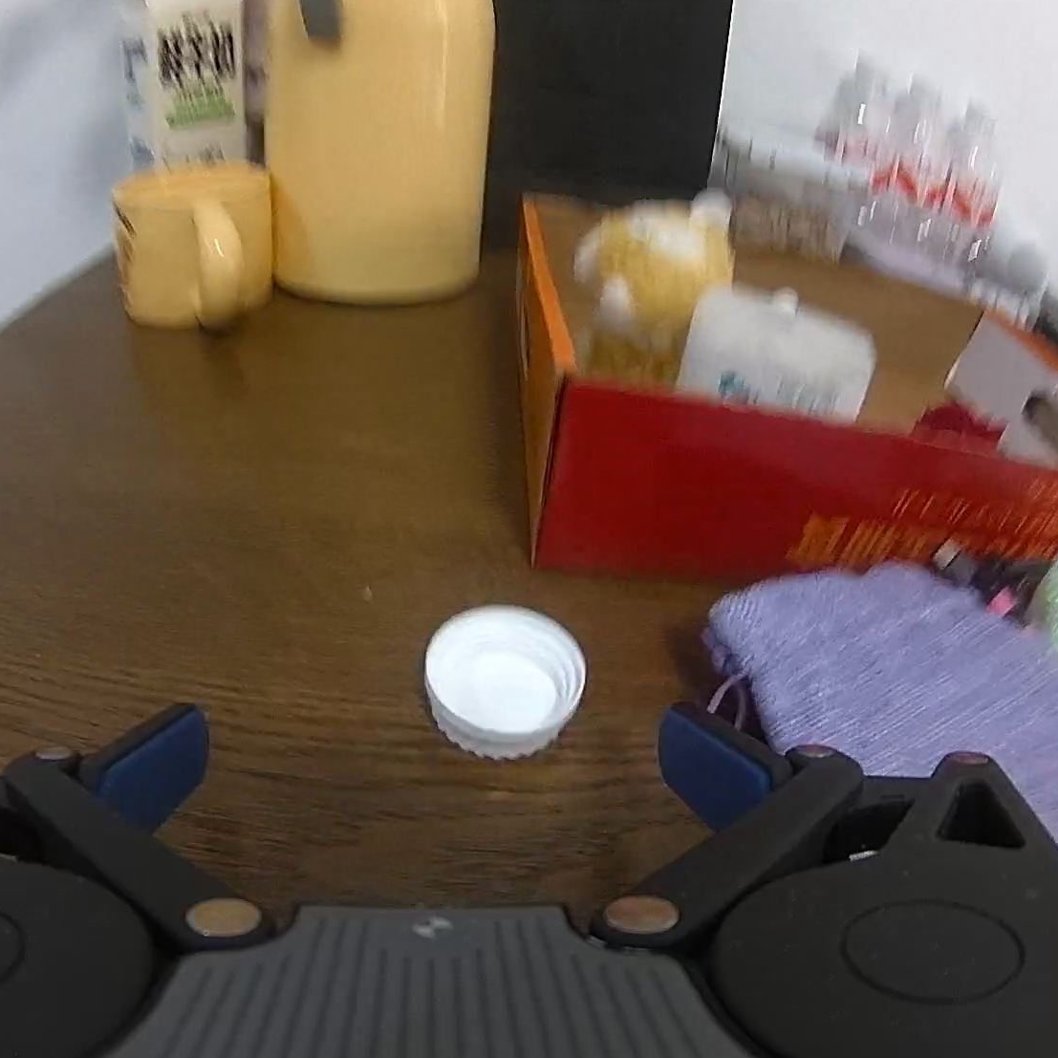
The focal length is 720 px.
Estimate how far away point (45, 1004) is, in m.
0.042
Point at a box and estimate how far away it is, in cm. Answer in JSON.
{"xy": [643, 484], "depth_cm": 20.7}
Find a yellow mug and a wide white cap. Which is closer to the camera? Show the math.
Yellow mug: pixel (192, 228), depth ≈ 33.6 cm
Wide white cap: pixel (506, 673), depth ≈ 18.0 cm
Depths: 18.0 < 33.6
Answer: wide white cap
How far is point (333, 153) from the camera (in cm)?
36.0
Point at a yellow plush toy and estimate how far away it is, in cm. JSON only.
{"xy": [649, 259], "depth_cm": 23.4}
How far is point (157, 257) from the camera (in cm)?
35.2
